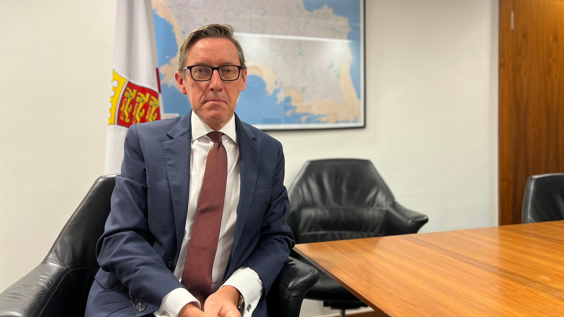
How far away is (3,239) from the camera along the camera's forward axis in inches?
92.7

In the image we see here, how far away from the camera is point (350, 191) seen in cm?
268

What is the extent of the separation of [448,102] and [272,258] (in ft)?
8.37

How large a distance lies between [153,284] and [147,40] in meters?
1.58

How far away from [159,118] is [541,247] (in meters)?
2.02

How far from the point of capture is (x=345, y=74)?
2.94m

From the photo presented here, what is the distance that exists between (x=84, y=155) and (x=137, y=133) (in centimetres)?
138

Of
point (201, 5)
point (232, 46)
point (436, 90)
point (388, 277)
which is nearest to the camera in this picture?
point (388, 277)

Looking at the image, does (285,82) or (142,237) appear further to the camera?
(285,82)

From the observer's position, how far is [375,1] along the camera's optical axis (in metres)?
3.01

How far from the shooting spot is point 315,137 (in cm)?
292

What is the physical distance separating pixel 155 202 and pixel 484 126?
3.08m

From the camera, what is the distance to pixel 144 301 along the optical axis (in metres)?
1.15

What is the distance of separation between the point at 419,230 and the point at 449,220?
0.32 metres

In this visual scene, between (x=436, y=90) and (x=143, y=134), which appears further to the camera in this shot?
(x=436, y=90)

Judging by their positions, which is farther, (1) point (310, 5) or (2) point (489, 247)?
(1) point (310, 5)

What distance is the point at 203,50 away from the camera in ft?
4.43

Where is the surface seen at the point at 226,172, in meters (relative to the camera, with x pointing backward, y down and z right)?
(-1.35, 0.05, -0.20)

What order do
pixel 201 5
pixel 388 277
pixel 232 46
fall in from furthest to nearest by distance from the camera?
pixel 201 5 > pixel 232 46 > pixel 388 277

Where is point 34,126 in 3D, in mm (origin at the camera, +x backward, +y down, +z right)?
(-2375, -205, -1577)

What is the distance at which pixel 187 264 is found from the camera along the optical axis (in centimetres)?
126

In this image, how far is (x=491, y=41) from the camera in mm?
3307

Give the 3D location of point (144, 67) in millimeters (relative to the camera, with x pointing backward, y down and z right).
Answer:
(-2193, -538, -808)
